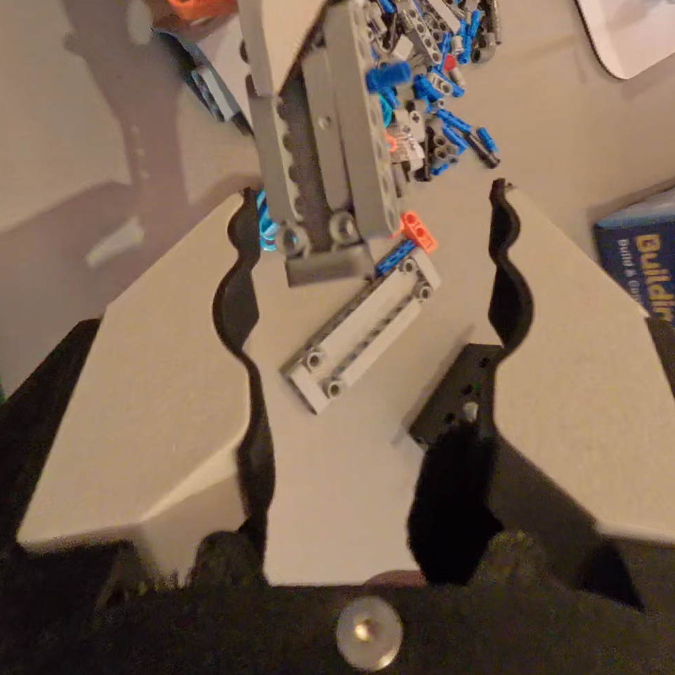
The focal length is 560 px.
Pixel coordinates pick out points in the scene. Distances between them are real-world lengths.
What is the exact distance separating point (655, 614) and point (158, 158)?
0.667 ft

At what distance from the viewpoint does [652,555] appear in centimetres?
6.2

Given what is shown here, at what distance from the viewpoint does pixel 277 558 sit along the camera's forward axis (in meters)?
0.240

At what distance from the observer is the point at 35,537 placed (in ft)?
0.220

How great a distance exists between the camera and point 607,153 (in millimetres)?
347

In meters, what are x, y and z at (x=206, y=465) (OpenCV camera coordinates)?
(-0.015, 0.014, 0.072)

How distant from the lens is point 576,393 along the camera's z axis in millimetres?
78

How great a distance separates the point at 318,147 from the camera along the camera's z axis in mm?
126

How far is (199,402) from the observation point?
80mm

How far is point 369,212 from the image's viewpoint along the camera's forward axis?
0.408 feet

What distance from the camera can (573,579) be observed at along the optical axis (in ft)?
0.234

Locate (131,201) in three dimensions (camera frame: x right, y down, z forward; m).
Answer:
(-0.074, -0.051, 0.205)

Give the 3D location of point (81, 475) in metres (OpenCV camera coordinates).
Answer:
(-0.030, 0.015, 0.072)
